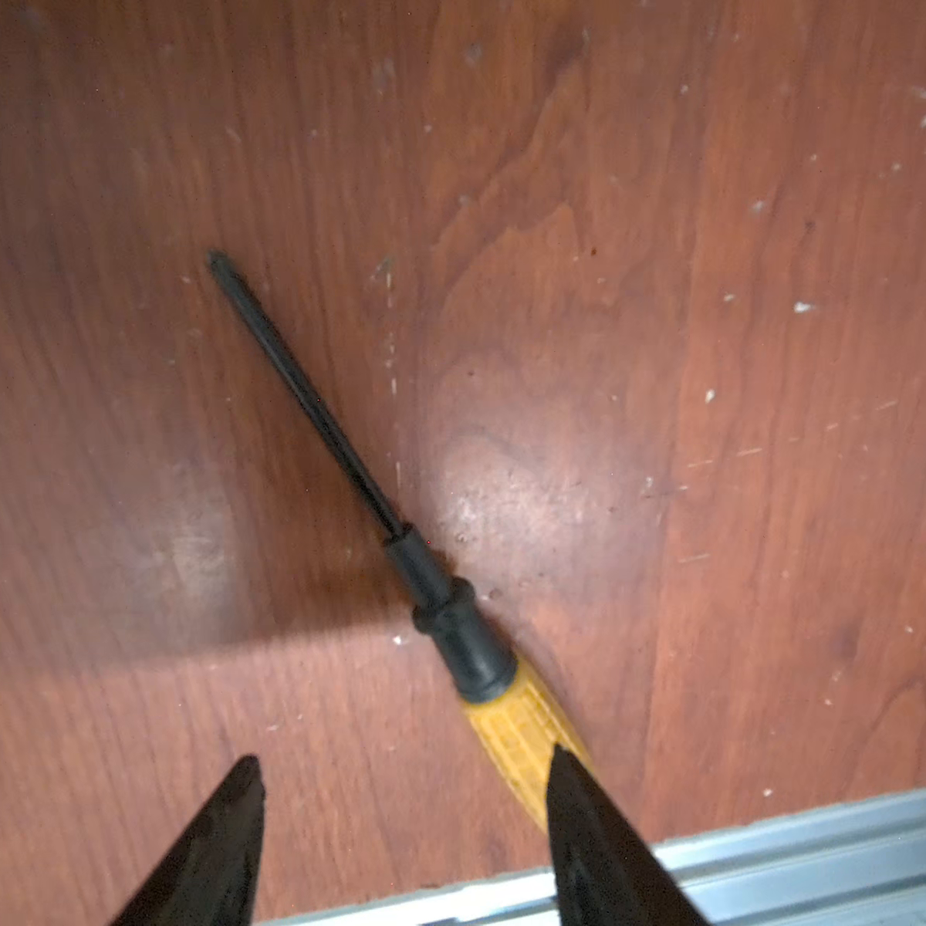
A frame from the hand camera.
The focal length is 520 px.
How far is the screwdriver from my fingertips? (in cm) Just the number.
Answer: 3.6
